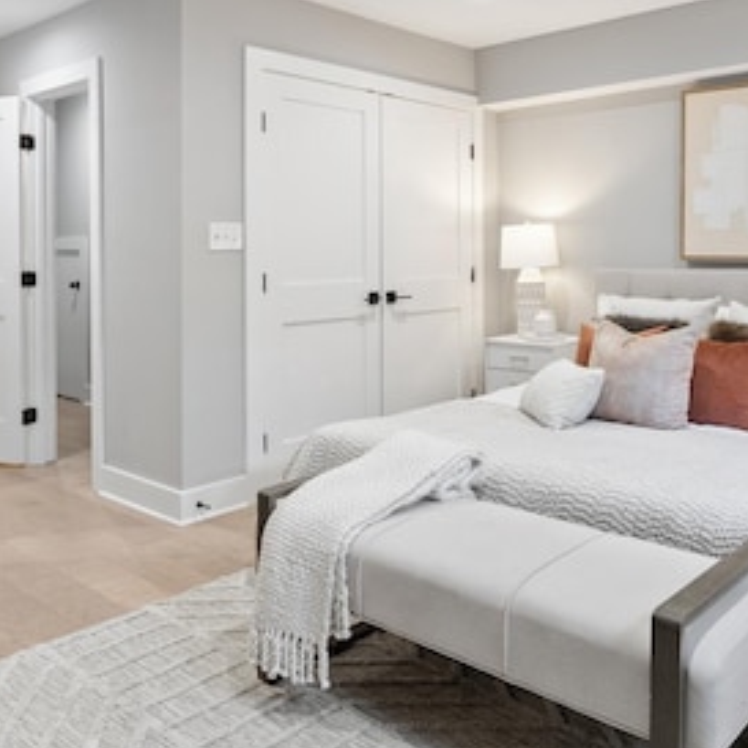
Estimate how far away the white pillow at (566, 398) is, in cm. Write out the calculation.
Opposite edges: (520, 395), (601, 395)
True size ≈ 29.8 cm
Size in the image = 601 - 520 = 81 px
Focal length ≈ 810 px
Distance from the camera = focal length * true size / size in the image = 810 * 29.8 / 81 = 298.0 cm
